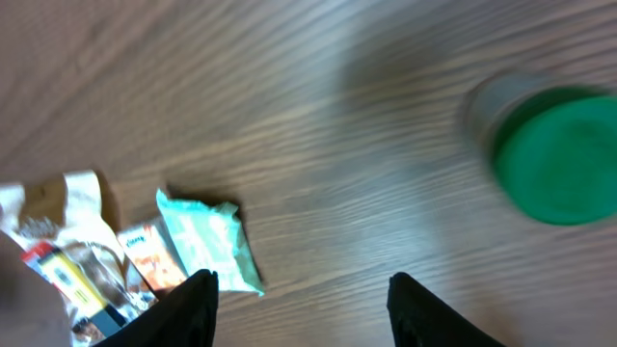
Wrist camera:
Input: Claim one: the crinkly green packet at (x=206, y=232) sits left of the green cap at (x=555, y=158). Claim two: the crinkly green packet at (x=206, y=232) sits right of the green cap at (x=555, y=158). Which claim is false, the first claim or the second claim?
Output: The second claim
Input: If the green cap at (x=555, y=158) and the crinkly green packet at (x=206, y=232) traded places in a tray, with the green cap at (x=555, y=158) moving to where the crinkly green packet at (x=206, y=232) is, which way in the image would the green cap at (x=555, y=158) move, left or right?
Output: Left
